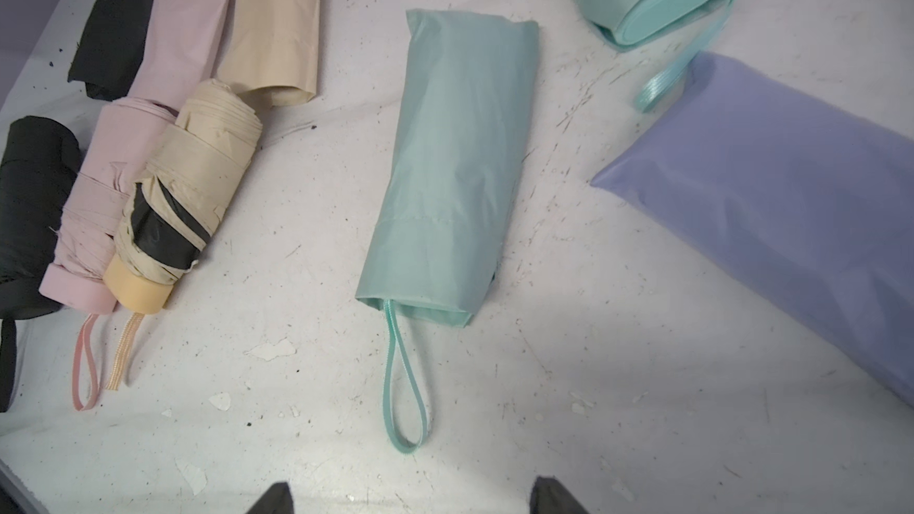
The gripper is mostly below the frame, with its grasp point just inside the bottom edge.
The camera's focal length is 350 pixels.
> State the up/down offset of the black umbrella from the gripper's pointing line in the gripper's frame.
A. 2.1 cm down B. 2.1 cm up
B
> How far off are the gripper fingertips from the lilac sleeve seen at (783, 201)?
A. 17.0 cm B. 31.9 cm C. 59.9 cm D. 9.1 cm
A
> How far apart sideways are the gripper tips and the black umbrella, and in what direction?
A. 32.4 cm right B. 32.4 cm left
B
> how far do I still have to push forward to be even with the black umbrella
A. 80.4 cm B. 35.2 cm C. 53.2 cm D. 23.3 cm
D
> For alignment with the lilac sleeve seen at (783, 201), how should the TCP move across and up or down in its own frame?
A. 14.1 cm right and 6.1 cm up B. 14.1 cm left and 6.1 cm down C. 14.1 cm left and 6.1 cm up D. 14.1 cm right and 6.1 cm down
A
